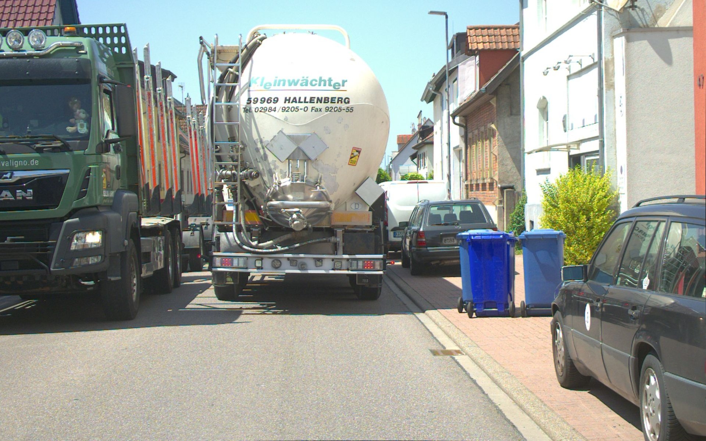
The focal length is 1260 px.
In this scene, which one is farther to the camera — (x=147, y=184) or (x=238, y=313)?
(x=147, y=184)

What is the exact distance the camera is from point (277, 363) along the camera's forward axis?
1157 centimetres

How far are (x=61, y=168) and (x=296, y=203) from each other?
293 cm

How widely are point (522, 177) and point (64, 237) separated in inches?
897

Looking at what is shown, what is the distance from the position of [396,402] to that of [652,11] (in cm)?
1405

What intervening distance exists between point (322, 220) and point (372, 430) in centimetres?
820

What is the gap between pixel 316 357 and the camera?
12.2 m

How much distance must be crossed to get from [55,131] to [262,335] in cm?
454

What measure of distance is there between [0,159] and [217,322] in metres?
3.24

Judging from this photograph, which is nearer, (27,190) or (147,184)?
(27,190)

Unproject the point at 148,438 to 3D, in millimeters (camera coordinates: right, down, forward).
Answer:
(-1284, 1403, 7983)

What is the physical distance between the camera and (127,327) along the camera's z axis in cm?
1497

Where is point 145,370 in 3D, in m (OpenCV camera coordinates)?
(-1.79, 1.35, 11.00)

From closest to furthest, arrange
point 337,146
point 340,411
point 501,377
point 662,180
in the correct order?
point 340,411, point 501,377, point 337,146, point 662,180

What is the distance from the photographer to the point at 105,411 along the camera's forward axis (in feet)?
29.2

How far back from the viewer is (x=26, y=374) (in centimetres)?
1104

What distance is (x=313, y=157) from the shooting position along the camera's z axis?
1614cm

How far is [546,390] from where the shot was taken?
31.9 feet

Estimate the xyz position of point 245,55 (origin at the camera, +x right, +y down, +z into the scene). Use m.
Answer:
(-1.37, -2.08, 16.46)

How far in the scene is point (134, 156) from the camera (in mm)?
15667

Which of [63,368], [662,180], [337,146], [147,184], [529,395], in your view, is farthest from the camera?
[662,180]

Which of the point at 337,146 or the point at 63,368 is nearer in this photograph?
the point at 63,368

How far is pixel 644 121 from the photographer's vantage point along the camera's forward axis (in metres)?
21.2
